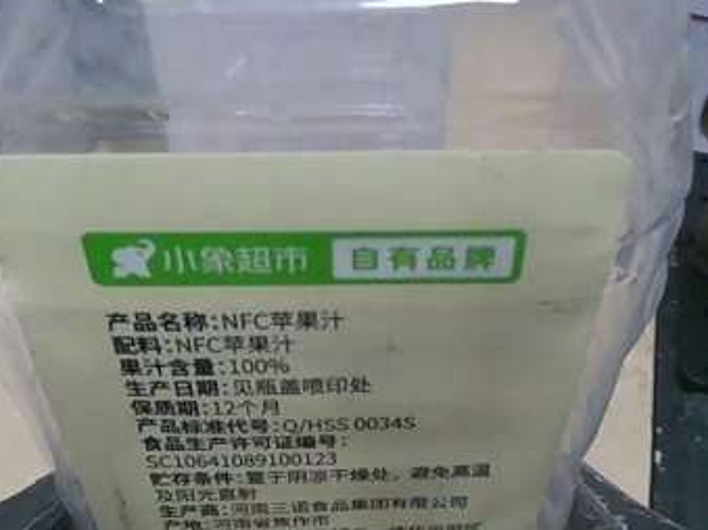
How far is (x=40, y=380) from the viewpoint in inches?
3.04

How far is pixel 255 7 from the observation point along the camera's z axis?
6.9 cm

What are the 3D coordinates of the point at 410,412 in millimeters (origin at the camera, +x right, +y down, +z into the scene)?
(6, 15, 81)

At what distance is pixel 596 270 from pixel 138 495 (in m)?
0.053

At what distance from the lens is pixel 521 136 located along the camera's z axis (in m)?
0.070

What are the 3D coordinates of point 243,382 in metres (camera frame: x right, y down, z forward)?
(-0.010, 0.011, 0.077)

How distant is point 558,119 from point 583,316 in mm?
18

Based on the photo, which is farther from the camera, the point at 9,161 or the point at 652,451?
the point at 652,451

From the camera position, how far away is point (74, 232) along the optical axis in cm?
6.8

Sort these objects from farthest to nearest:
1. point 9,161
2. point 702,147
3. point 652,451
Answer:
point 702,147 → point 652,451 → point 9,161

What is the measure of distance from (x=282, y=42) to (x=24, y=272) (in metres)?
0.029

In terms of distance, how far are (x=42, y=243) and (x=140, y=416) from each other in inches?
0.81

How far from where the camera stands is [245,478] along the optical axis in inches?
3.38

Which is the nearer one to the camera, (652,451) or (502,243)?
(502,243)

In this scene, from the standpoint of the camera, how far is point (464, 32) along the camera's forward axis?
0.071 m

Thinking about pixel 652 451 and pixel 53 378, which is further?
pixel 652 451

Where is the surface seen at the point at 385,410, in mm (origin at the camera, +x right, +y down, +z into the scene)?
(3, 15, 81)

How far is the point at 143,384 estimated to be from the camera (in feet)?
0.253

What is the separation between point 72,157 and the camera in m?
0.065

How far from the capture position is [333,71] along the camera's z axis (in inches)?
2.72

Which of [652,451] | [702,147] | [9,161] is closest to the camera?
[9,161]

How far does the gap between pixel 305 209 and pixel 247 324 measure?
13 millimetres
